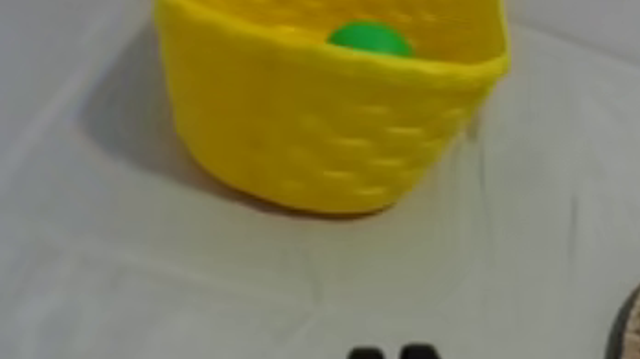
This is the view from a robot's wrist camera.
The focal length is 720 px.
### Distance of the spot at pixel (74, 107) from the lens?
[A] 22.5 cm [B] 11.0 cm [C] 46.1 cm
[C] 46.1 cm

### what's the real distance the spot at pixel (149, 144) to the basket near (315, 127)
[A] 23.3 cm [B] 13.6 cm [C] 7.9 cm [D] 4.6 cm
[B] 13.6 cm

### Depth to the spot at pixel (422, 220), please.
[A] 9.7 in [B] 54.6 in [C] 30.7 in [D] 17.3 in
[D] 17.3 in

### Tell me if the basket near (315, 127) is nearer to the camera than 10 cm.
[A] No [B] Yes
[A] No

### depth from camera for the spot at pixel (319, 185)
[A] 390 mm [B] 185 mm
[A] 390 mm

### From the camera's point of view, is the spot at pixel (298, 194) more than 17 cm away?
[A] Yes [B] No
[A] Yes

